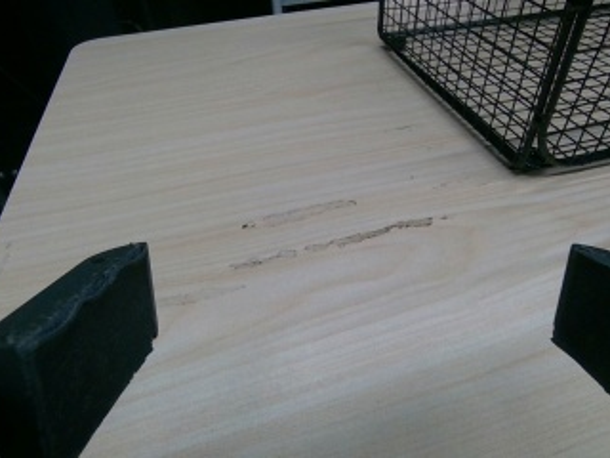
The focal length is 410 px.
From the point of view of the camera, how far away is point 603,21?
365 mm

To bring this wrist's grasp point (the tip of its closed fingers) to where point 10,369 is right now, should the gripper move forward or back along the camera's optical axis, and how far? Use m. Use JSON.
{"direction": "back", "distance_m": 0.059}

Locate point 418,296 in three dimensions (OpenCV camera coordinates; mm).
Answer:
(45, 27, 161)

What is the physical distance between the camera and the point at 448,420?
126mm

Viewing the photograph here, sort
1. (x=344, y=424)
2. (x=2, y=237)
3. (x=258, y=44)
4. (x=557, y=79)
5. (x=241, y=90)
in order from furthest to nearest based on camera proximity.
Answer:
(x=258, y=44)
(x=241, y=90)
(x=2, y=237)
(x=557, y=79)
(x=344, y=424)

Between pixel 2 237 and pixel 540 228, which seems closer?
pixel 540 228

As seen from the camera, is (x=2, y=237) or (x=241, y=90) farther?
(x=241, y=90)

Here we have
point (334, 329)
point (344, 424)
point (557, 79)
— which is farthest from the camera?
point (557, 79)

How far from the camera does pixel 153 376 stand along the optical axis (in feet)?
0.475

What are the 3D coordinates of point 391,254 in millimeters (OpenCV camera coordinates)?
(38, 11, 178)

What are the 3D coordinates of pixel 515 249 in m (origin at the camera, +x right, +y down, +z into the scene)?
(0.091, 0.009, 0.175)

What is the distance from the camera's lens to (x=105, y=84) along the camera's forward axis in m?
0.335

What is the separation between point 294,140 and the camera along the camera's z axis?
25.3 cm

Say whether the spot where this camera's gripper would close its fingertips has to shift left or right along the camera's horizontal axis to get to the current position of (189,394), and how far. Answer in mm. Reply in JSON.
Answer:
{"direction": "left", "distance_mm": 52}

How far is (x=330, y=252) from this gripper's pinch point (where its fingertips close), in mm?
70

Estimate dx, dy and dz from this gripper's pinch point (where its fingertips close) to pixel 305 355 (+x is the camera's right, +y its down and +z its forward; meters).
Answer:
(-0.013, 0.038, 0.034)

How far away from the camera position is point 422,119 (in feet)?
0.856

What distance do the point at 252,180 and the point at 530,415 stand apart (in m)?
0.164

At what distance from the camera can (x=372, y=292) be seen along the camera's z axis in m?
0.164

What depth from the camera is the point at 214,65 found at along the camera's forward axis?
0.349m

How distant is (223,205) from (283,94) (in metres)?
0.126

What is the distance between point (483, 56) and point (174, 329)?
0.313m

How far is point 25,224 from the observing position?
8.38 inches

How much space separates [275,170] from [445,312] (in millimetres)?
121

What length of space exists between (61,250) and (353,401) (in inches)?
5.97

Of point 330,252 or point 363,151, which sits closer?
point 330,252

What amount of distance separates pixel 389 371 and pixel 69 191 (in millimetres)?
196
